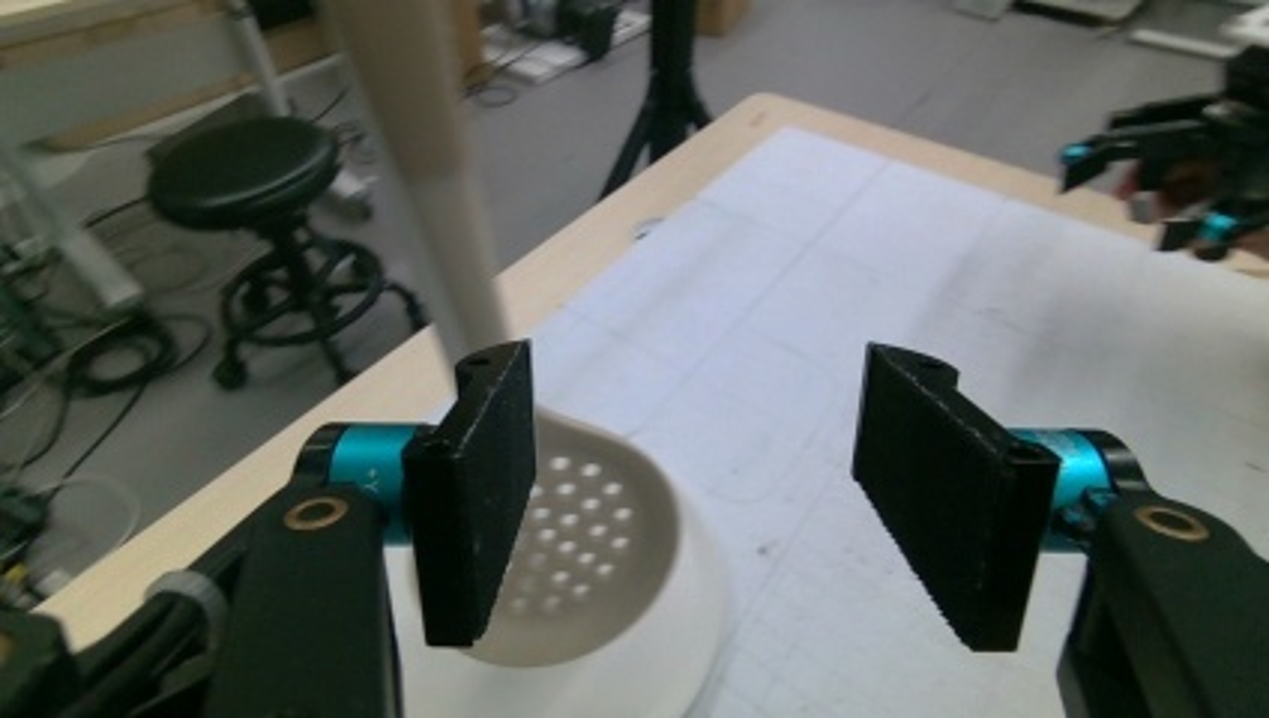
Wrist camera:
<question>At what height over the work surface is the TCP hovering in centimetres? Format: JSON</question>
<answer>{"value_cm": 28}</answer>
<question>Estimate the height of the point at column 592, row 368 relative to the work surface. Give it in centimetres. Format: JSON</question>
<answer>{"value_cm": 0}</answer>
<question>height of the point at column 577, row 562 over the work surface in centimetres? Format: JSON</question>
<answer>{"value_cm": 13}</answer>
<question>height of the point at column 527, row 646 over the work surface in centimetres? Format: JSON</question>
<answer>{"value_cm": 12}</answer>
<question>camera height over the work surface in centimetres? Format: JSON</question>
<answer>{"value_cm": 37}</answer>
